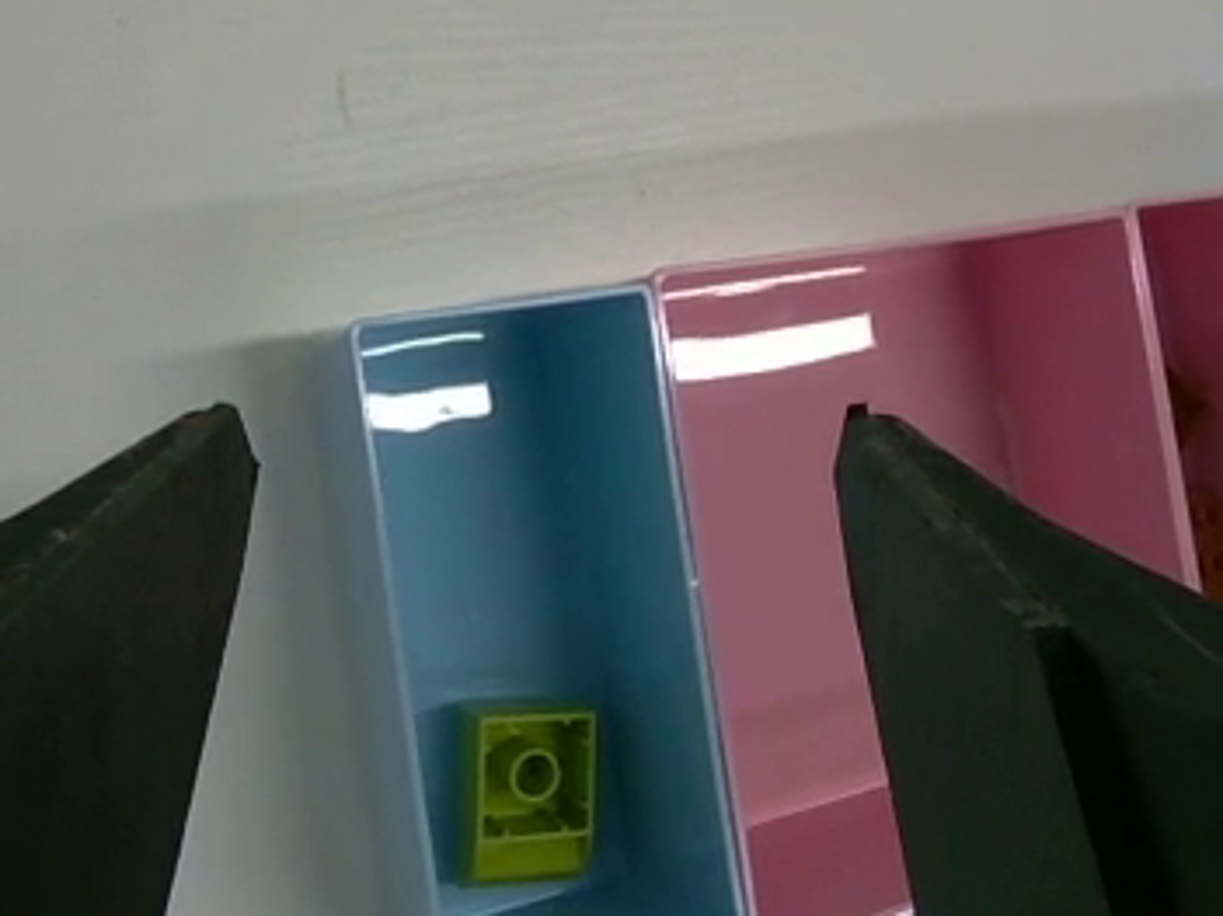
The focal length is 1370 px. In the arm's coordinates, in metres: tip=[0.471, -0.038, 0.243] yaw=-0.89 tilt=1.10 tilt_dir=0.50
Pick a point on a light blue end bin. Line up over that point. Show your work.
Light blue end bin: pixel (520, 555)
Spot straight below the gripper: (277, 499)
Offset right in the picture ≈ 0.067 m
Offset up in the picture ≈ -0.016 m
Picture right, in the arm's axes = (cos(yaw), sin(yaw)) = (cos(-0.89), sin(-0.89)) = (0.629, -0.777)
Picture up, in the arm's axes = (-sin(yaw), cos(yaw)) = (0.777, 0.629)
Move = offset right * picture right + offset up * picture up = 0.067 * (0.629, -0.777) + (-0.016) * (0.777, 0.629) = (0.030, -0.062) m
Goal = tip + move = (0.471, -0.038) + (0.030, -0.062) = (0.501, -0.100) m
Distance to move = sqrt(0.030^2 + (-0.062)^2) = 0.069 m
Lined up to begin with (within 0.02 m)? 0.069 >= 0.02, so no
